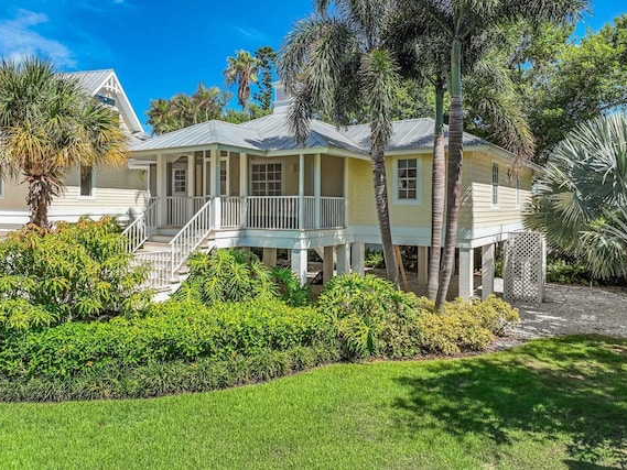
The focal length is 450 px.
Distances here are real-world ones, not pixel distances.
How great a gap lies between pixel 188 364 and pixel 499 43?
419 inches

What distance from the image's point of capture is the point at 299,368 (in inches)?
334

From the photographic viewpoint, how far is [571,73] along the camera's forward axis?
73.9 ft

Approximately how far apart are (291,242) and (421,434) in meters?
7.47

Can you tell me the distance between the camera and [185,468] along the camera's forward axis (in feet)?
16.7

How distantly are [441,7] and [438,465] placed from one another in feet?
30.9

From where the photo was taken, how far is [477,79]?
11.9 m

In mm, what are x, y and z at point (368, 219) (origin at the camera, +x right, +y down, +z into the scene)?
(1838, -515, 15214)

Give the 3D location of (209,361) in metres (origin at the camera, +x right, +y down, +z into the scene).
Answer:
(-1.77, 2.16, 7.70)

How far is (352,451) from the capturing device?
218 inches

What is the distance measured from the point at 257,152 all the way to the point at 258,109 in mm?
28274

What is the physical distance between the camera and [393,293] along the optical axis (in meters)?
9.91

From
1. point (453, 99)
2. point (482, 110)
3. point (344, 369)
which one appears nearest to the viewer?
point (344, 369)

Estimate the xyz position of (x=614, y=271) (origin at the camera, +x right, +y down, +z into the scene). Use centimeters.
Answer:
(814, 99, 1246)

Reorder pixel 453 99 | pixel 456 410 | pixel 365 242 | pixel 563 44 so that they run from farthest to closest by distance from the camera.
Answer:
pixel 563 44, pixel 365 242, pixel 453 99, pixel 456 410

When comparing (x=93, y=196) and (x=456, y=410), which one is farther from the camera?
(x=93, y=196)

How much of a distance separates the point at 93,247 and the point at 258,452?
4.93m

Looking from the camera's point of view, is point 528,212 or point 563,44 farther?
point 563,44

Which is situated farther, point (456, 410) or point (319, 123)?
point (319, 123)

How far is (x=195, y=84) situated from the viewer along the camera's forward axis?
43.2 meters

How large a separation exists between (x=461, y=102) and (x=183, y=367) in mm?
8191

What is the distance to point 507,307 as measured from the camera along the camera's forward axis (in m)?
11.5

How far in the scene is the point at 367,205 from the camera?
599 inches
